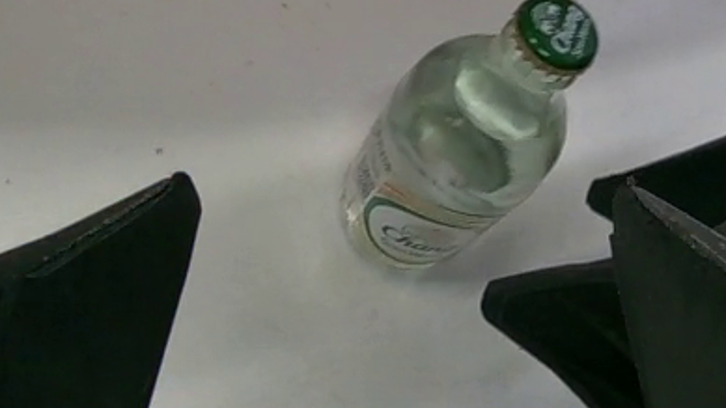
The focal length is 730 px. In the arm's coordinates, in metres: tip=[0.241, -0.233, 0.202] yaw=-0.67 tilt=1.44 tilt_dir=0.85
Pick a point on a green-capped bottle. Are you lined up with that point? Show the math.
Green-capped bottle: at (467, 136)
Where the gripper would land if it went straight down: (251, 374)
Offset right in the picture ≈ 0.044 m
Offset up in the picture ≈ 0.058 m
Picture right, in the arm's axes = (cos(yaw), sin(yaw)) = (cos(-0.67), sin(-0.67)) = (0.784, -0.621)
Picture up, in the arm's axes = (-sin(yaw), cos(yaw)) = (0.621, 0.784)
Move = offset right × picture right + offset up × picture up = 0.044 × (0.784, -0.621) + 0.058 × (0.621, 0.784) = (0.071, 0.018) m
Target = tip + move = (0.241, -0.233) + (0.071, 0.018) = (0.312, -0.215) m
Length of the move = √(0.071² + 0.018²) = 0.073 m
Lined up (within 0.02 m)? 0.073 ≥ 0.02, so no
